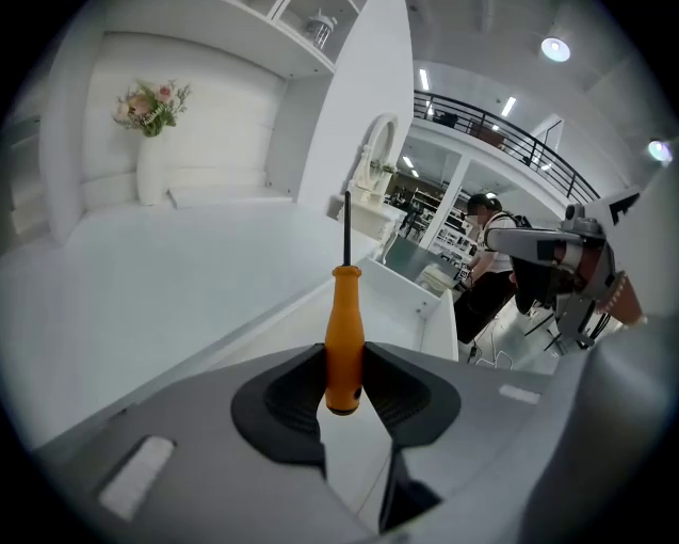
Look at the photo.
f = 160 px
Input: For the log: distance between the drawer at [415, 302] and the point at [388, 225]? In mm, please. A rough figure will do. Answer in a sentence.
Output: The estimated distance from the point at [388, 225] to the drawer at [415, 302] is 766mm.
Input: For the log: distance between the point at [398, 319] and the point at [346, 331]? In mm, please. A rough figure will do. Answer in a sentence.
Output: The estimated distance from the point at [346, 331] to the point at [398, 319] is 358mm.
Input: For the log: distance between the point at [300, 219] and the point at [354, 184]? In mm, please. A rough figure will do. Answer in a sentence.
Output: The estimated distance from the point at [354, 184] to the point at [300, 219] is 910mm.
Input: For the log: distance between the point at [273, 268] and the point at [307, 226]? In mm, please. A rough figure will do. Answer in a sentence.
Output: The estimated distance from the point at [307, 226] to the point at [273, 268] is 213mm.
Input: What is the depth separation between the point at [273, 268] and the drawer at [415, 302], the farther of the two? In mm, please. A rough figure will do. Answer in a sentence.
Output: The offset in depth of the drawer at [415, 302] relative to the point at [273, 268] is 207mm.
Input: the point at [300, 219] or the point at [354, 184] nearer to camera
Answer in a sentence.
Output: Weighing the point at [300, 219] against the point at [354, 184] for camera distance, the nearer is the point at [300, 219].
